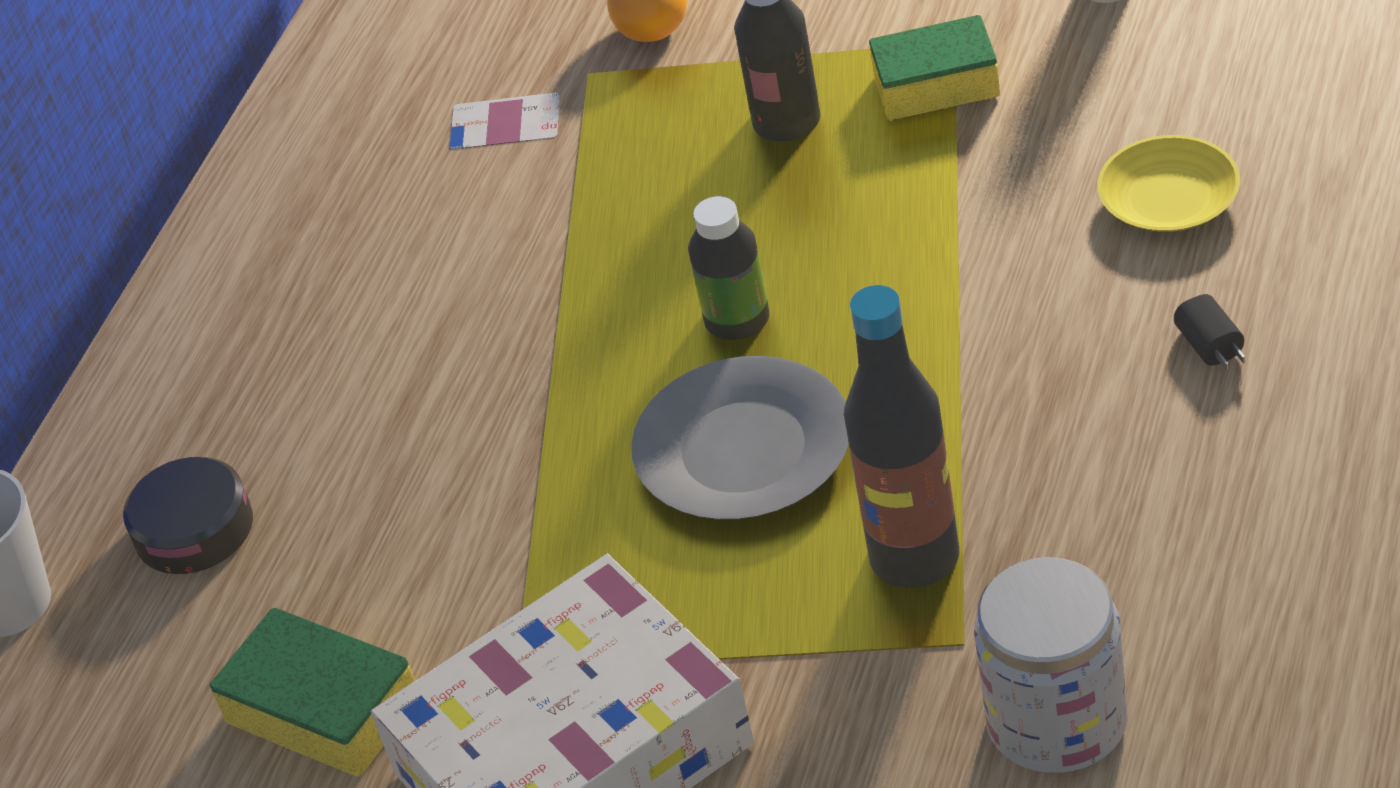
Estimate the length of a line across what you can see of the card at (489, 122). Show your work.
Real span: about 8.5 cm
Edges: (452, 127), (558, 114)
Span in the image = sqrt((558 - 452)^2 + (127 - 114)^2) = 107 px
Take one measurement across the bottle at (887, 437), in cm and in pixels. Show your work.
Real span: about 5.8 cm
Edges: (849, 444), (942, 428)
Span in the image = sqrt((942 - 849)^2 + (444 - 428)^2) = 94 px
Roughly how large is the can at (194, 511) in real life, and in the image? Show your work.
Real span: about 8.4 cm
Edges: (131, 540), (244, 490)
Span in the image = sqrt((244 - 131)^2 + (540 - 490)^2) = 124 px
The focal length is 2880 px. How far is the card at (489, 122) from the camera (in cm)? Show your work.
Depth = focal length * real span / span in the image = 2880 * 8.5 / 107 = 228.8 cm
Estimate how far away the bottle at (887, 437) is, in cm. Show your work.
Depth = focal length * real span / span in the image = 2880 * 5.8 / 94 = 177.7 cm
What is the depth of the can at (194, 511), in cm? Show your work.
Depth = focal length * real span / span in the image = 2880 * 8.4 / 124 = 195.1 cm
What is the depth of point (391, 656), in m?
1.85
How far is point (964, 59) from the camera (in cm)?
217.4
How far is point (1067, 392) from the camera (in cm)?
197.4
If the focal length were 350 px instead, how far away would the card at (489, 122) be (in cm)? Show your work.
Depth = focal length * real span / span in the image = 350 * 8.5 / 107 = 27.8 cm
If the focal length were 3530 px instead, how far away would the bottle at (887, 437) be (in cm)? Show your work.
Depth = focal length * real span / span in the image = 3530 * 5.8 / 94 = 217.8 cm
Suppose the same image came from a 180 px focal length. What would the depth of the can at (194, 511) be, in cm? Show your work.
Depth = focal length * real span / span in the image = 180 * 8.4 / 124 = 12.2 cm
